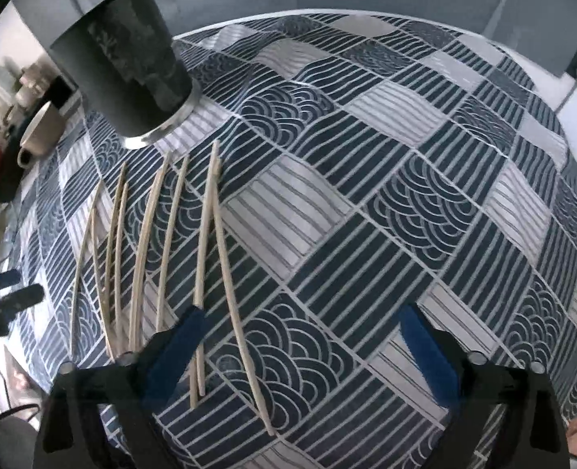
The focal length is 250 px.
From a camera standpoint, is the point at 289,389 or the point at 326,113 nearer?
the point at 289,389

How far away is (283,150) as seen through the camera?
0.639ft

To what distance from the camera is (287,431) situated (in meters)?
0.12

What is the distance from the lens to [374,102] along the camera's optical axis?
0.20 m

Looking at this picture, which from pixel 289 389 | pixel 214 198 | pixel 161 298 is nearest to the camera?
pixel 289 389

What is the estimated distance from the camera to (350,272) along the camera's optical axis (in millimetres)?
156

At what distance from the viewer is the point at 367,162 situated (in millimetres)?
181

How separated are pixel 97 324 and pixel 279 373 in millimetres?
172

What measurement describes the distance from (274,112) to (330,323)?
0.603 feet

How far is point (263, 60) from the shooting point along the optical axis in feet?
0.81

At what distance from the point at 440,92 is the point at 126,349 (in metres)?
0.39

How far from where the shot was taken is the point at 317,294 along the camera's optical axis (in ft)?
0.51

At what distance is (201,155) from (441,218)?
0.669 ft

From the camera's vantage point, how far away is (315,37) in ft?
0.84

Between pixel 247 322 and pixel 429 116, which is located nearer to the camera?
pixel 247 322

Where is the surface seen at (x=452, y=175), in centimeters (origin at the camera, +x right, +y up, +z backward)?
(13.3, 4.9, -16.8)

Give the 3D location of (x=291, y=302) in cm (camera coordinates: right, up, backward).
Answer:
(0.2, -4.3, -15.4)

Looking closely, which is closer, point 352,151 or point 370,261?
point 370,261

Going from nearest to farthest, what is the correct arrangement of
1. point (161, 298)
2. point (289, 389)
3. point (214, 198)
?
point (289, 389) < point (161, 298) < point (214, 198)

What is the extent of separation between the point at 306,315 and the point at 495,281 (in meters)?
0.14

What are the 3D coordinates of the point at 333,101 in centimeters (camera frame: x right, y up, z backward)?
(4.1, 12.5, -20.9)

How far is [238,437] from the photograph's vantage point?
0.13 metres

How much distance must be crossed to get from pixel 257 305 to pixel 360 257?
0.244 ft
